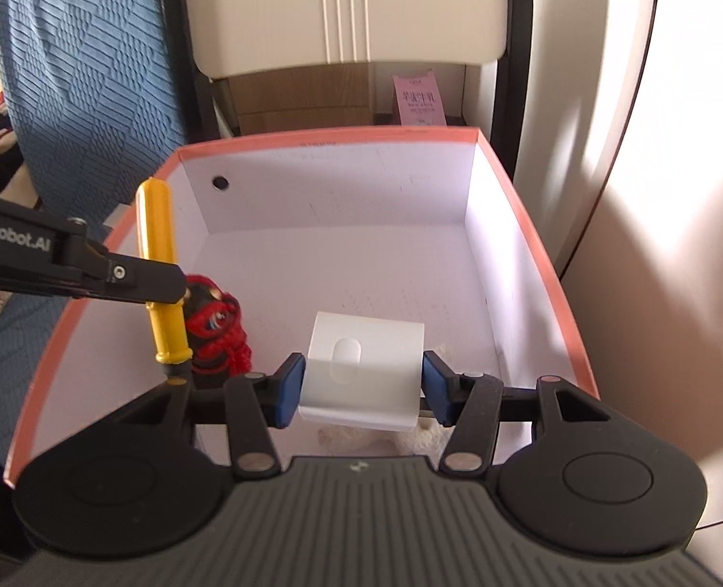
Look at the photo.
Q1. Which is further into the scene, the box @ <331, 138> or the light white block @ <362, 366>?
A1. the box

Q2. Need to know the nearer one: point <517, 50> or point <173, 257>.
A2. point <173, 257>

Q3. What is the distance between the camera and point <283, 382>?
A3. 0.104m

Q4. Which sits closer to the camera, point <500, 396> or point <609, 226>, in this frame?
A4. point <500, 396>

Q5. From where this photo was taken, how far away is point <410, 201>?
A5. 0.357m

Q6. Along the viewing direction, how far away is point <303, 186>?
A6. 0.346m

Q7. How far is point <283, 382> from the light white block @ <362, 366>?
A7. 0.042m

